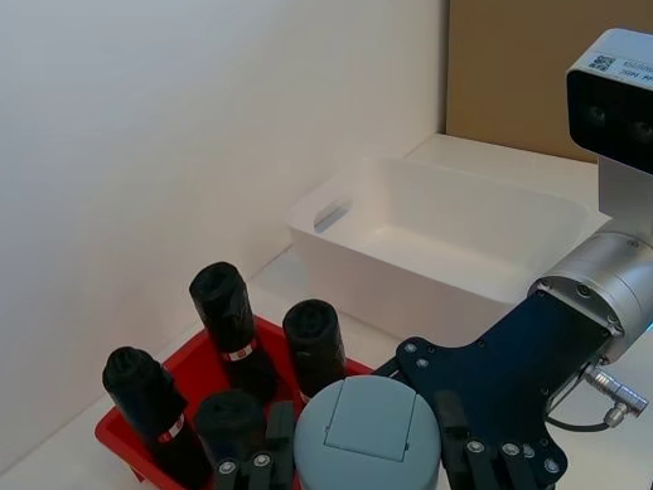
Which sits further from the lens, the surface at (153, 460) or the surface at (530, 213)?
1: the surface at (530, 213)
2: the surface at (153, 460)
Answer: 1
Measure how far the white box seen at (419, 284) and the surface at (443, 352) are from each other.
1: 37.7 centimetres
2: 24.1 centimetres
Answer: 2
How far off is the white box seen at (419, 284) from whoever took this picture?
1: 47.4 centimetres
2: 24.5 centimetres
3: 12.7 centimetres
Answer: 1
